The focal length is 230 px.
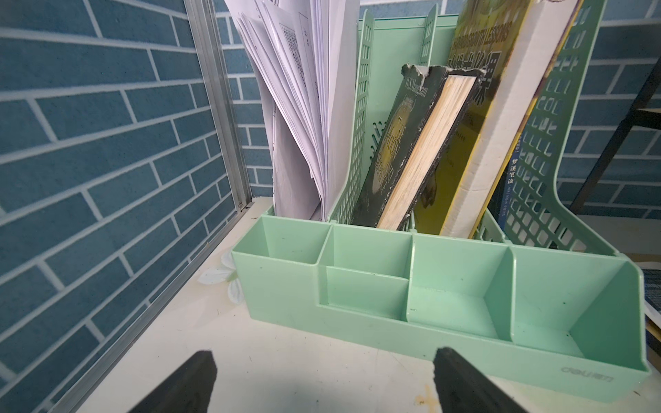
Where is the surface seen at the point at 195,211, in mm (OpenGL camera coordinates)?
(-234, 17, -424)

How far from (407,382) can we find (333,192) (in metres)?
0.183

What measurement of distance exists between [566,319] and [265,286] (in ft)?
0.954

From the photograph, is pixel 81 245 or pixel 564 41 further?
pixel 81 245

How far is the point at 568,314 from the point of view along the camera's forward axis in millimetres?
217

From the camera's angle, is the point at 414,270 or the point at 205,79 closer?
the point at 414,270

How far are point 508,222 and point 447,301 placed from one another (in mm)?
211

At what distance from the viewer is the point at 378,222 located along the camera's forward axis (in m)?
0.265

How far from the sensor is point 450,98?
19.6 cm

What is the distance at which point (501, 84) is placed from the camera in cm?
20.3

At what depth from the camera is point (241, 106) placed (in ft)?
1.526

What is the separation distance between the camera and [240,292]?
297mm

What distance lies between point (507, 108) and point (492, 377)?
0.222m

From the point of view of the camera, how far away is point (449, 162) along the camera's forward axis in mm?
282

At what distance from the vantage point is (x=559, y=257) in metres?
0.195

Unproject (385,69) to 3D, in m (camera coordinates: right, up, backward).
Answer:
(0.104, 0.237, -0.386)

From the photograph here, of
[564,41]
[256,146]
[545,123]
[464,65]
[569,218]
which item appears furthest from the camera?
[256,146]

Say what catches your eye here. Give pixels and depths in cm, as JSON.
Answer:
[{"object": "mint-green file organizer", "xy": [357, 322], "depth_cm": 21.6}]
